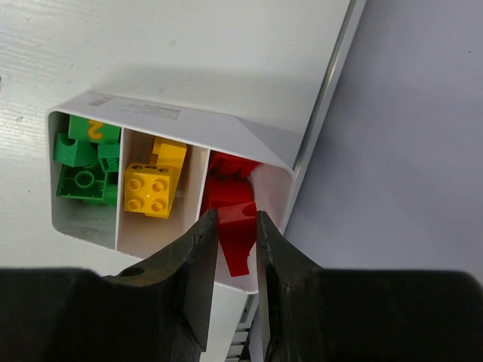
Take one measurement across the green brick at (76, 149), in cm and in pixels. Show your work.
Actual span ≈ 1.8 cm
Edge pixels: (71, 166), (80, 140)
Span in pixels = √((80 - 71)² + (166 - 140)²) = 28 px
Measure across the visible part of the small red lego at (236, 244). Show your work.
Actual span ≈ 3.7 cm
Edge pixels: (236, 204), (236, 276)
Span in pixels = 276 - 204 = 72 px
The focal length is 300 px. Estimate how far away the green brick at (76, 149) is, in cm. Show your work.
Distance from the camera = focal length × actual span / span in pixels = 300 × 1.8 / 28 = 19.3 cm
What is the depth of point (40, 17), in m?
0.22
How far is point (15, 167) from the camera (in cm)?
25.5
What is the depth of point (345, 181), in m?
0.29
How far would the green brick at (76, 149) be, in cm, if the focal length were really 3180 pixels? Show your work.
Distance from the camera = focal length × actual span / span in pixels = 3180 × 1.8 / 28 = 204.4 cm
